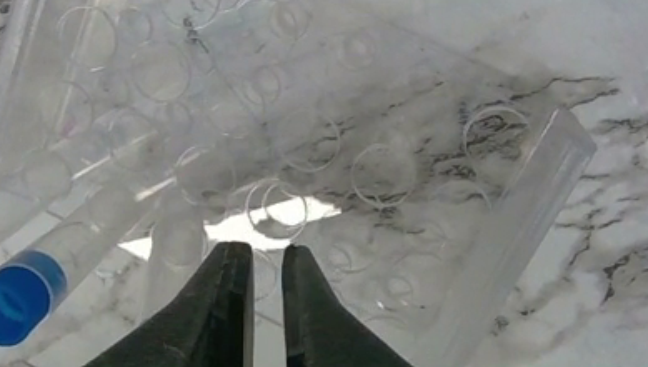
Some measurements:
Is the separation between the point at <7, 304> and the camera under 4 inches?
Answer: no
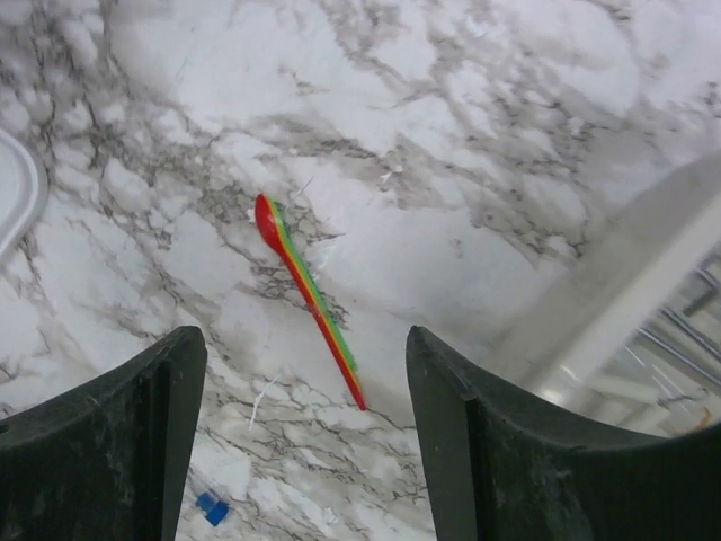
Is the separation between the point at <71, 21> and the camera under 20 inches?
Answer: yes
